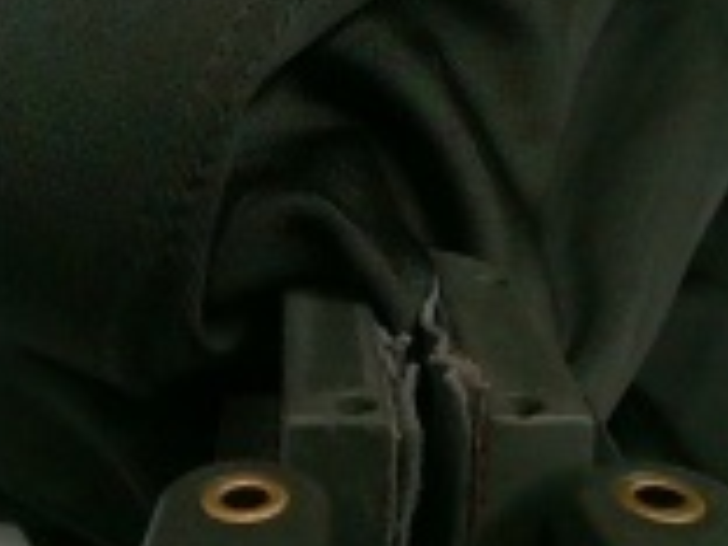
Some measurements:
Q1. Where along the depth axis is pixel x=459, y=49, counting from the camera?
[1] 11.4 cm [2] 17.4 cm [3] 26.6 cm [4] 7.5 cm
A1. [1]

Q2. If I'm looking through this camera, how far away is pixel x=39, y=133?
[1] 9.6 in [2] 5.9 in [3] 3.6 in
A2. [3]

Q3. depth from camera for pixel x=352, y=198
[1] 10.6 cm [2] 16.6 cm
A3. [1]

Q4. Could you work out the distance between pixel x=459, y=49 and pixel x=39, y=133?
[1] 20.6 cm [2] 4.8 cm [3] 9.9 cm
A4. [2]

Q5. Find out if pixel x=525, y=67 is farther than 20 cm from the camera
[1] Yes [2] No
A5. [2]

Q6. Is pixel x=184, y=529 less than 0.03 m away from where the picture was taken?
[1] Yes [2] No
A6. [2]

